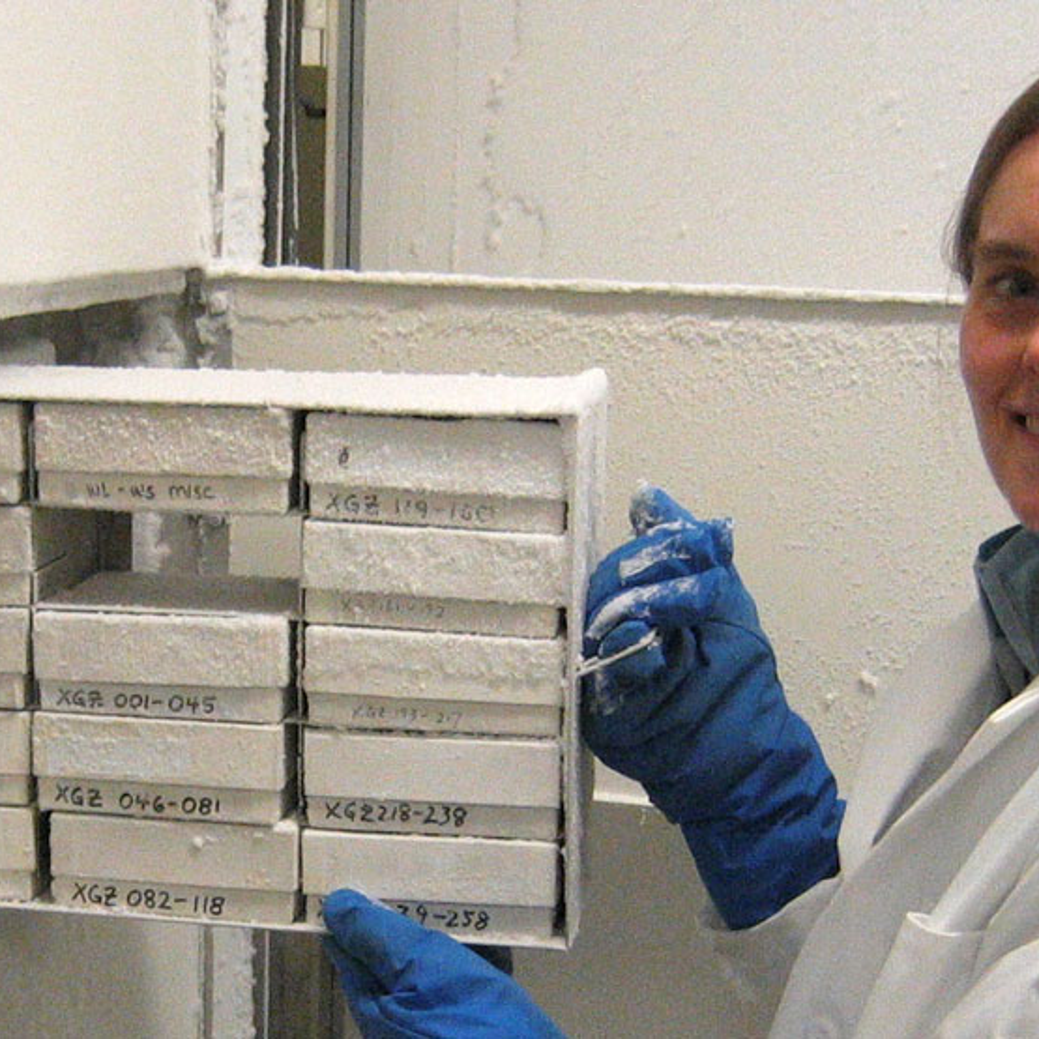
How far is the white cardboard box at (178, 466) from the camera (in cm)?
114.6
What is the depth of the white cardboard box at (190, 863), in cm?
119.2
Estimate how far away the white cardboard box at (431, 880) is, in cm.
119.3
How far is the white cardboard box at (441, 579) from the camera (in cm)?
114.8
